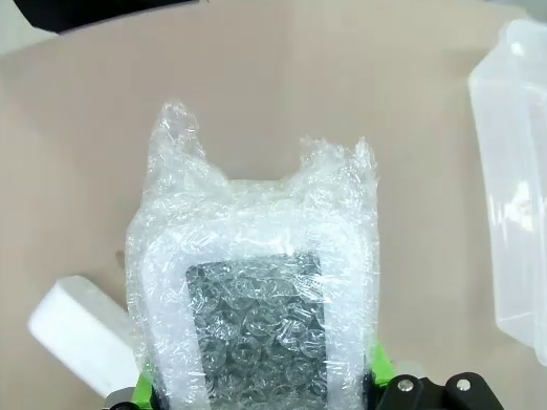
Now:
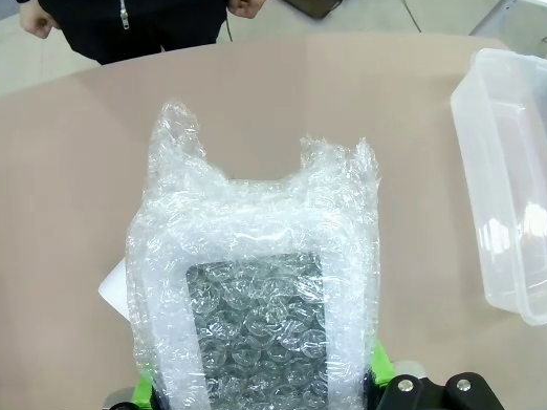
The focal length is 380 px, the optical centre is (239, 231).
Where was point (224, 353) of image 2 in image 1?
moved
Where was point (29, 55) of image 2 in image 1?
[11, 22]
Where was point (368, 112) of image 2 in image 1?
[368, 90]
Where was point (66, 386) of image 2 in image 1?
[15, 408]
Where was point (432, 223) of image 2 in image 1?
[440, 231]
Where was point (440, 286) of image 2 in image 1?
[445, 307]
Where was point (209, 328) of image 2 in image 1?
moved
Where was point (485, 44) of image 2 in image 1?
[512, 14]
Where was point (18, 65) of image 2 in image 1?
out of view
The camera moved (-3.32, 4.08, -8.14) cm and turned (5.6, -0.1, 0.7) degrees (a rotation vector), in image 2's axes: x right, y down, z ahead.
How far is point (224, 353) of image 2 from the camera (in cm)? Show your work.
Match in image 1: it moved, so can't triangulate
Depth ≈ 10.9 cm
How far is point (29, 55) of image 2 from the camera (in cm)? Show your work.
Match in image 1: (11, 22)
Lens distortion: too large to triangulate
Depth ≈ 134.7 cm
